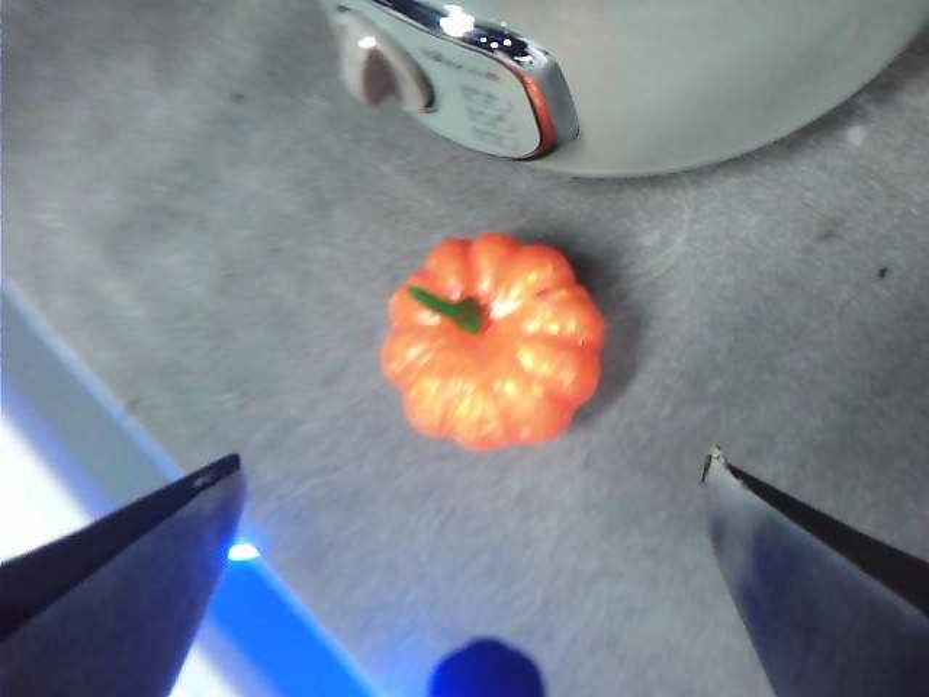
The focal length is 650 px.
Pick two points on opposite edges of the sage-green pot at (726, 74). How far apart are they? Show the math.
Physical size ≈ 17.7 cm
Edges: (347, 89), (860, 89)
Apparent size = 860 − 347 = 513 px
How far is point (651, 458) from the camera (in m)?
0.261
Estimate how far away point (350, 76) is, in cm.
21.5
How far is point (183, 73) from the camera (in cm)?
33.5
